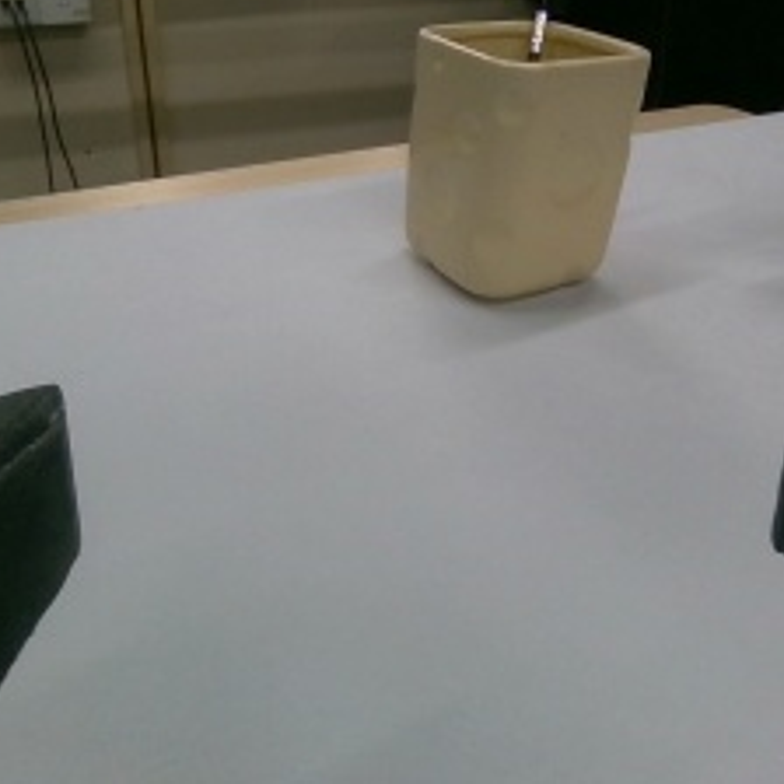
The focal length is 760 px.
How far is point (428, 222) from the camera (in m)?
0.36
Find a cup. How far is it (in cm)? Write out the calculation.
Location: (523, 124)
Edge pixels: (512, 295), (533, 61)
Apparent size = √((533 - 512)² + (295 - 61)²) = 235 px
Real size ≈ 10.2 cm
Depth = focal length × real size / apparent size = 760 × 10.2 / 235 = 33.0 cm
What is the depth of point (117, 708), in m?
0.18
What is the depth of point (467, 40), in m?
0.35
